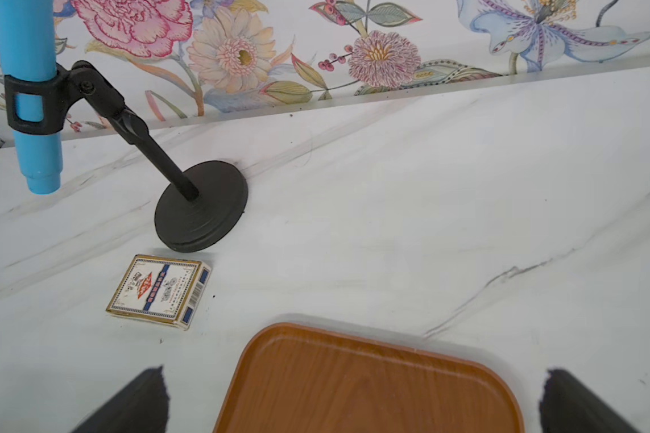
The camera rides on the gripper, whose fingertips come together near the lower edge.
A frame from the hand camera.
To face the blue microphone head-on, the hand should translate 23.5 centimetres to the left and 6.3 centimetres up.
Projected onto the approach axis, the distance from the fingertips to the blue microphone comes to 21.5 centimetres.
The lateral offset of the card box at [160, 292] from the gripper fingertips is 19.6 centimetres to the left.
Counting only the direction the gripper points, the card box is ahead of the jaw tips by 22.9 centimetres.
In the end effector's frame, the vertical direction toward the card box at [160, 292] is down.
